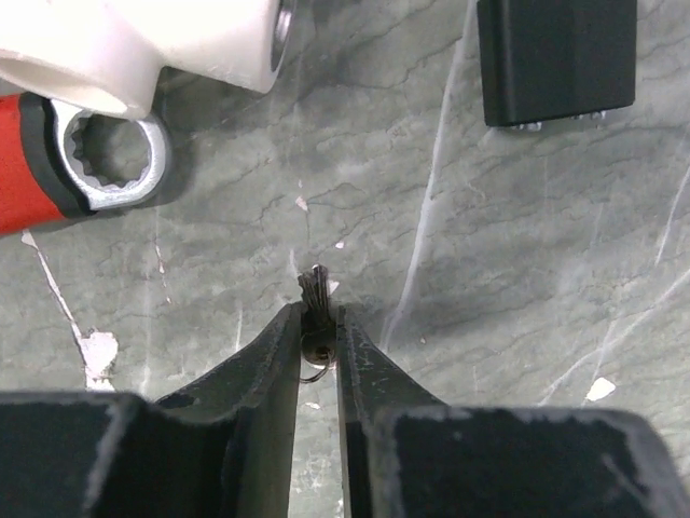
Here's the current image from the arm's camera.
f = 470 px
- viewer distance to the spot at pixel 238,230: 141 mm
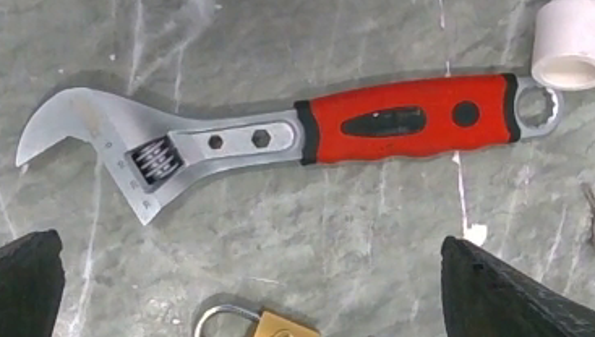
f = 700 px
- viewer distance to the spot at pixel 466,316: 131 mm
